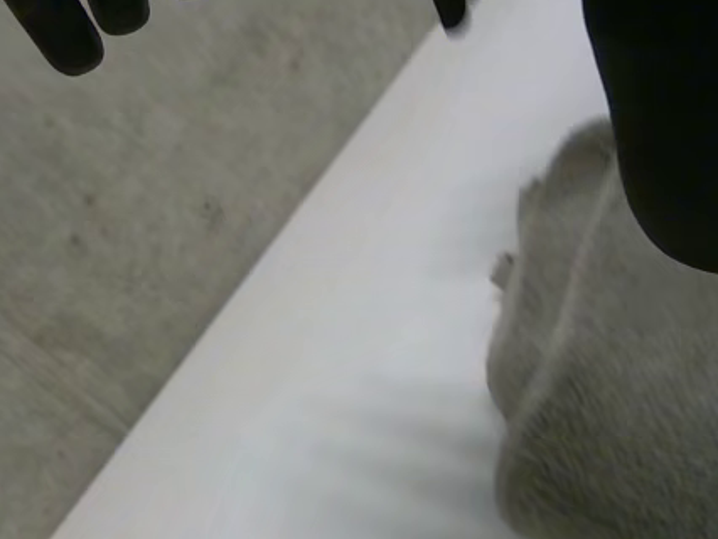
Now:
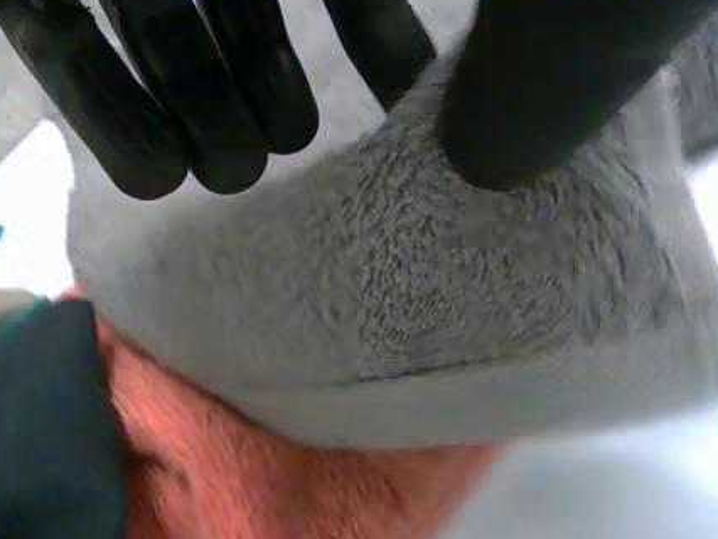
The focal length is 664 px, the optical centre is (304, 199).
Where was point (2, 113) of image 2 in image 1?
out of view
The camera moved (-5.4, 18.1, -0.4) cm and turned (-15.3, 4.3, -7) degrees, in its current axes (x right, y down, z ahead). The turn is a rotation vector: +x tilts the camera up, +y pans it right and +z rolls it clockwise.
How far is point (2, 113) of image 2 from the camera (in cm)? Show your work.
Match in image 1: out of view, so can't triangulate
Estimated depth ~ 57.4 cm
